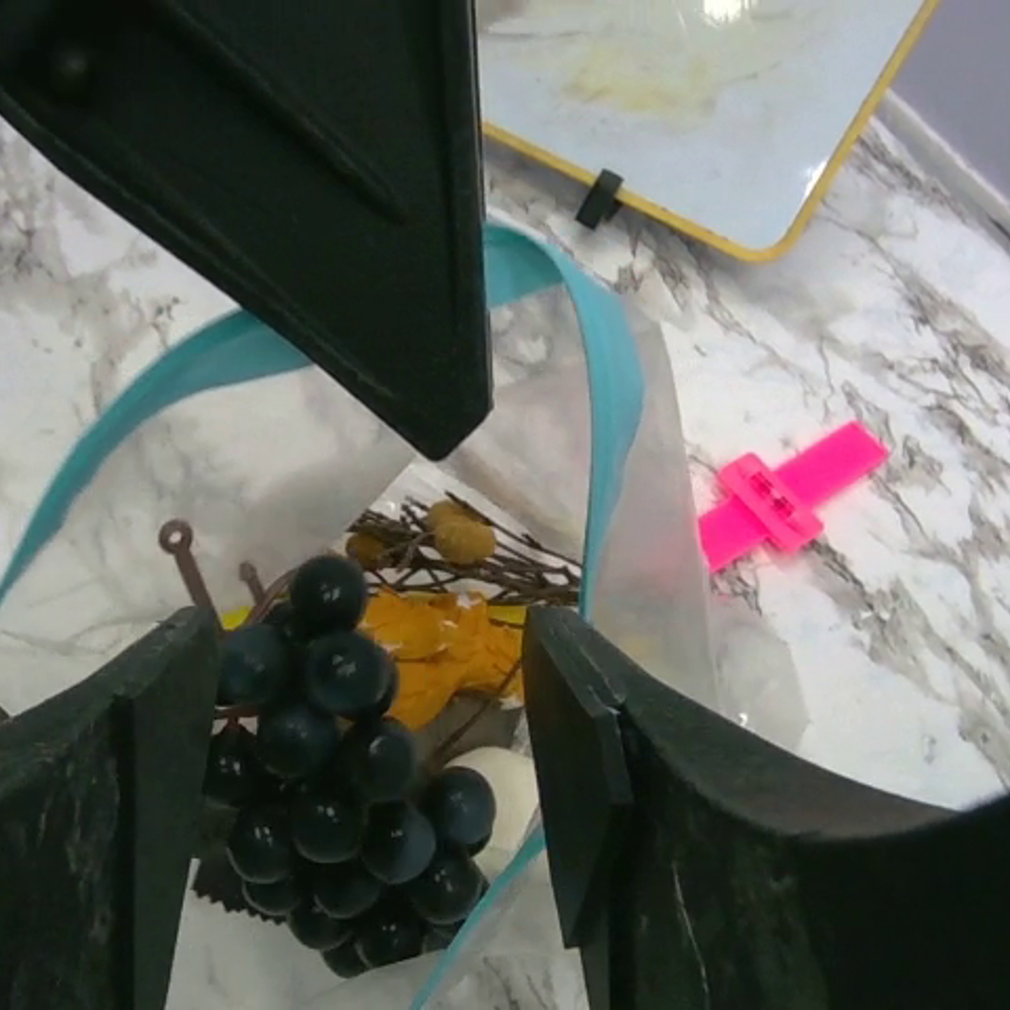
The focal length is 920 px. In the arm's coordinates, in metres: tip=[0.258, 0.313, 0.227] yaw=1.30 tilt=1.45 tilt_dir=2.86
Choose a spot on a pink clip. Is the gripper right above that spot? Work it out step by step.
Pink clip: at (777, 495)
Spot straight below the gripper: (326, 884)
Gap right in the image ~ 0.196 m
Gap up in the image ~ 0.165 m
Image right, in the arm's axes = (cos(yaw), sin(yaw)) = (cos(1.30), sin(1.30)) = (0.267, 0.964)
Image up, in the arm's axes = (-sin(yaw), cos(yaw)) = (-0.964, 0.267)
Move = gap right * image right + gap up * image up = 0.196 * (0.267, 0.964) + 0.165 * (-0.964, 0.267) = (-0.107, 0.233) m
Target = tip + move = (0.258, 0.313) + (-0.107, 0.233) = (0.151, 0.546) m
Distance to move = sqrt((-0.107)**2 + 0.233**2) = 0.256 m
Lined up (within 0.02 m)? 0.256 >= 0.02, so no
